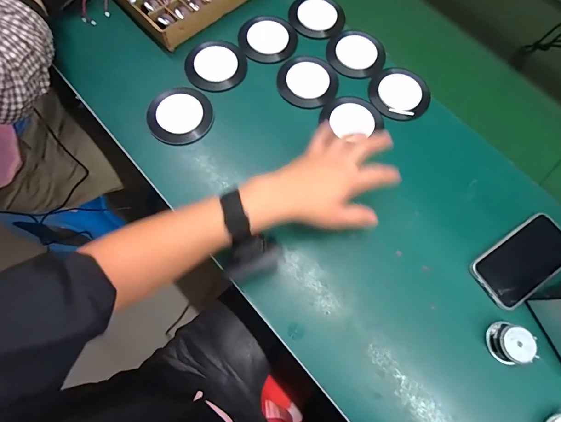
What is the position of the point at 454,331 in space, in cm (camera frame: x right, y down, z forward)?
(22.7, 15.6, 40.4)

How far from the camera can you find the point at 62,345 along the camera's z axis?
0.762ft

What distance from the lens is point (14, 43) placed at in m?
0.397

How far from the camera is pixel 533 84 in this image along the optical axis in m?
0.569

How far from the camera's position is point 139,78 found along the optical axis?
0.513 m

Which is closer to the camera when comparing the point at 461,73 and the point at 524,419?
the point at 524,419

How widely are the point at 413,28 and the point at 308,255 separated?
20.97 inches

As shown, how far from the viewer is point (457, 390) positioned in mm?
386

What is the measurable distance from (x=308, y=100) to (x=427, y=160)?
0.693ft

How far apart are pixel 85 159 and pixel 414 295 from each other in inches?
25.21

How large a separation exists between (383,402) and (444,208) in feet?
0.898

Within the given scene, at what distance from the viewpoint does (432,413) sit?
0.376m

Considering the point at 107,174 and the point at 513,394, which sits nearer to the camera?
the point at 513,394

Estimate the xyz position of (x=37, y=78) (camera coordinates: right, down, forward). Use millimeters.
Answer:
(-339, -185, 434)

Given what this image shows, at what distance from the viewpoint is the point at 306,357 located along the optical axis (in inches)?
15.46

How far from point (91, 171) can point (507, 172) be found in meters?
0.755

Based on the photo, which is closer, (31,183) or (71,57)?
(71,57)

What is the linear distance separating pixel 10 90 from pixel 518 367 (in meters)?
0.734

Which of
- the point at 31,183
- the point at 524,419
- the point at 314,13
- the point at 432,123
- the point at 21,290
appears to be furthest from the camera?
the point at 31,183

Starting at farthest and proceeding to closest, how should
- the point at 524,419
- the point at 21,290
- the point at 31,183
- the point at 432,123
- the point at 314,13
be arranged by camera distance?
1. the point at 31,183
2. the point at 314,13
3. the point at 432,123
4. the point at 524,419
5. the point at 21,290

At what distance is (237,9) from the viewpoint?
553mm

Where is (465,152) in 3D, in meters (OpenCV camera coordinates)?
(0.287, -0.091, 0.484)

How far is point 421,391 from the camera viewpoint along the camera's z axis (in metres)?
0.384
